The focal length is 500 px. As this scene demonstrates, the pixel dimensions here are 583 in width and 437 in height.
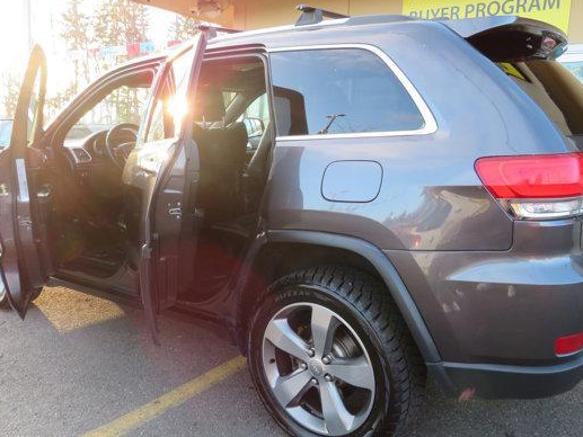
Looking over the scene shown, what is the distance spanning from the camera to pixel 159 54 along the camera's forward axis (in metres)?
2.98

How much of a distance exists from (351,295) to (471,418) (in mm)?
1053

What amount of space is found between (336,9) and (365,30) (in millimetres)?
7598

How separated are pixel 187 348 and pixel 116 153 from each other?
62.2 inches

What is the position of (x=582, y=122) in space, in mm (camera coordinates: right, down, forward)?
(1224, -405, 2099)

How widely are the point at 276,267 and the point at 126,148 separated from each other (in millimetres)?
1968

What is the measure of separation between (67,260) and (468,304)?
105 inches

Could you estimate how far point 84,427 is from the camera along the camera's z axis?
8.04ft

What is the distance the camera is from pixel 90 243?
3.56 m

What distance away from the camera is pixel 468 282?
5.85 feet

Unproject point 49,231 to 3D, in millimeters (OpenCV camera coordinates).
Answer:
(-1522, 83, 3188)

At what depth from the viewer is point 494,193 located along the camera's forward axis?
5.73ft

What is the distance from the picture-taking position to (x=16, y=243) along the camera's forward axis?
2.98m

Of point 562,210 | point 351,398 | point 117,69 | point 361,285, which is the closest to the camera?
point 562,210

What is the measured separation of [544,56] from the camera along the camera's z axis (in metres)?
2.36

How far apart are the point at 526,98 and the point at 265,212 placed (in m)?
1.18

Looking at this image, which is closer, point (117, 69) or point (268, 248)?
point (268, 248)

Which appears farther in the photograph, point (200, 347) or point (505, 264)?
point (200, 347)

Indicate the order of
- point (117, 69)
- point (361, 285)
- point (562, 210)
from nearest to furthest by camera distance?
point (562, 210)
point (361, 285)
point (117, 69)

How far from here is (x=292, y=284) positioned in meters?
2.26

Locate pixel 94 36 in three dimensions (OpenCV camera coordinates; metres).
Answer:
(-10.30, -9.51, 26.52)

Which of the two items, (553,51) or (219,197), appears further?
(219,197)

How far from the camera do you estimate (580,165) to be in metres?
1.74
